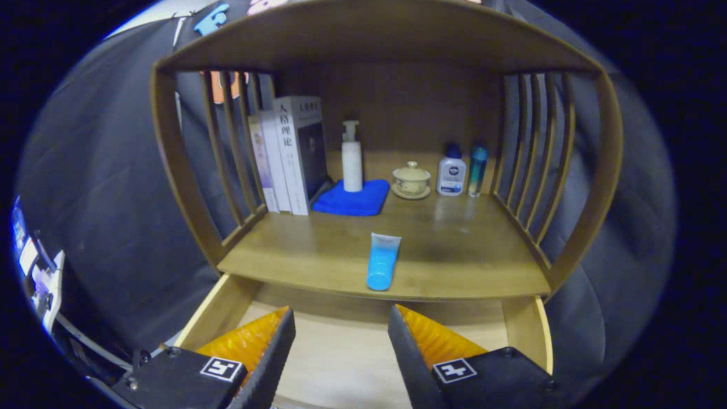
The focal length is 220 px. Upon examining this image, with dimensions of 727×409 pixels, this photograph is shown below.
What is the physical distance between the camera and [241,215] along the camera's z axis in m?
0.377

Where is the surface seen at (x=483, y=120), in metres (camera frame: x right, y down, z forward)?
(0.281, -0.230, 0.433)

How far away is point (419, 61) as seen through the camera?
0.387 metres

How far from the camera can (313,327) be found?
12.52 inches

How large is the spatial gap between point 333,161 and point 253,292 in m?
0.393

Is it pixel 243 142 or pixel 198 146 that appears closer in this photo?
pixel 243 142

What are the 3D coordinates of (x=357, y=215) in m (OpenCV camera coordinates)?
(-0.011, 0.026, 0.441)

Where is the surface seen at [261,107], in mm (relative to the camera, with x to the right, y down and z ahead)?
(-211, -246, 403)

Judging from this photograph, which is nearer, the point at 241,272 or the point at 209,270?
the point at 241,272

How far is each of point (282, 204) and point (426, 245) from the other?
30.2 centimetres

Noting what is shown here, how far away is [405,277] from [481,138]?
1.342 ft

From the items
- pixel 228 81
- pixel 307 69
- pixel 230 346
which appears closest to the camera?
pixel 230 346

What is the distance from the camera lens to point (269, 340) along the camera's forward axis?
0.086 m

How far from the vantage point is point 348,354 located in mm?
268

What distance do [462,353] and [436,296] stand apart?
18.7cm

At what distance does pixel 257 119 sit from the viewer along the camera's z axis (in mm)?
359

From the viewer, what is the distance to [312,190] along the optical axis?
0.462 meters

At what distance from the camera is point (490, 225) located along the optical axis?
1.277 feet

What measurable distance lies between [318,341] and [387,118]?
52.9cm

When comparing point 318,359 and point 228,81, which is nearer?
point 318,359

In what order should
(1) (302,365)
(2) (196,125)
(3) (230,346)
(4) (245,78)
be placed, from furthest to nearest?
(2) (196,125)
(4) (245,78)
(1) (302,365)
(3) (230,346)

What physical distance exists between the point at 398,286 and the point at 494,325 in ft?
0.735

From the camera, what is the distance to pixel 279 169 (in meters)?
0.406
